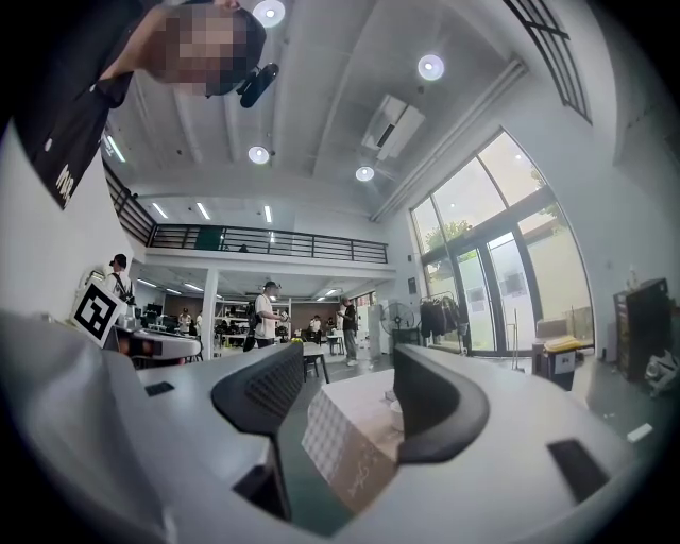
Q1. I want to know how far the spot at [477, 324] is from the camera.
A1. I'd estimate 270.1 cm.

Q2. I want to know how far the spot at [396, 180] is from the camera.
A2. I'd estimate 459.5 cm.

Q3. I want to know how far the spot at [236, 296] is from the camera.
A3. I'd estimate 721.4 cm.

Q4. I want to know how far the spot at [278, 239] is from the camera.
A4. I'd estimate 459.0 cm.

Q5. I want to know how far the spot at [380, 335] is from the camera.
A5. I'd estimate 482.9 cm.

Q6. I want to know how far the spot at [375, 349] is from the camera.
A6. I'd estimate 496.4 cm.

